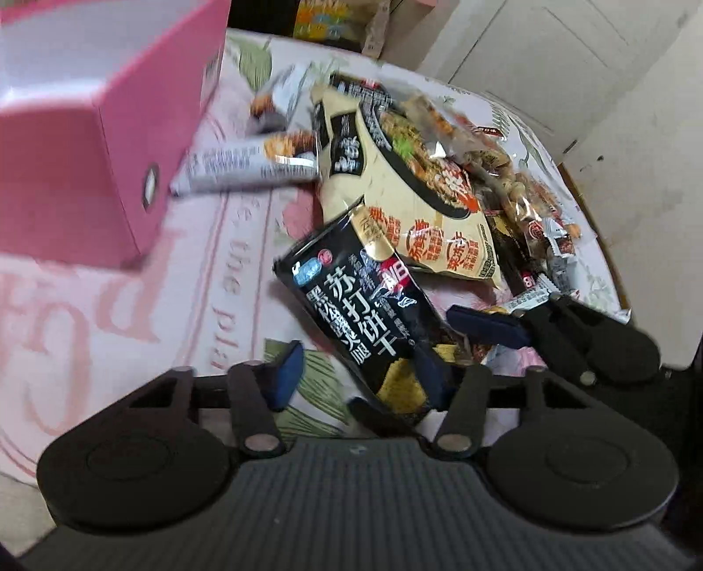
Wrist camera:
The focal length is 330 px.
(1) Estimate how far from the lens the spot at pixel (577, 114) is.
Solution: 47.3 inches.
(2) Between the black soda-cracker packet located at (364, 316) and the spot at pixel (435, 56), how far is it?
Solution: 49.7 inches.
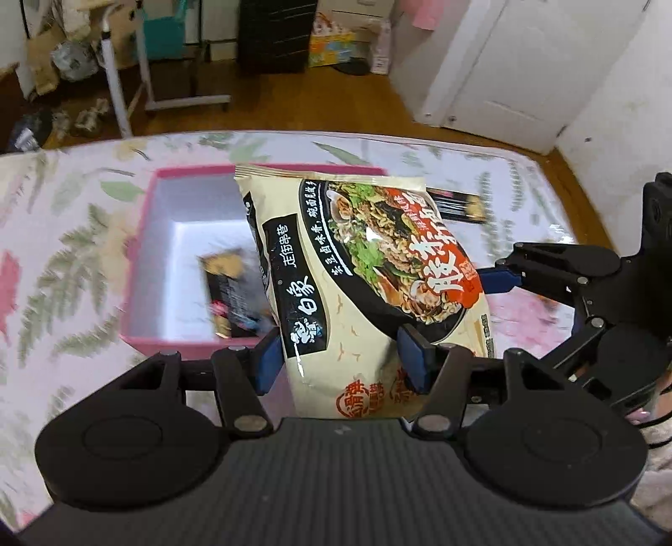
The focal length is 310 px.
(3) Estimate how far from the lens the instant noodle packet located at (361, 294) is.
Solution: 6.4 inches.
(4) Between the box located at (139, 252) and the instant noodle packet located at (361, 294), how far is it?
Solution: 9.6 inches.
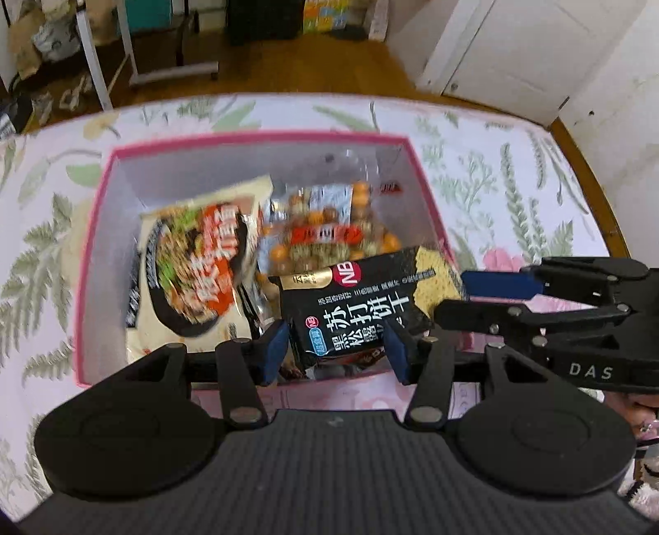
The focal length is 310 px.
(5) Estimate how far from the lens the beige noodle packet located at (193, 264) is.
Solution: 9.1 inches.
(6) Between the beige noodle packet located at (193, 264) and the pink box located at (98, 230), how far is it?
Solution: 3.6 inches.
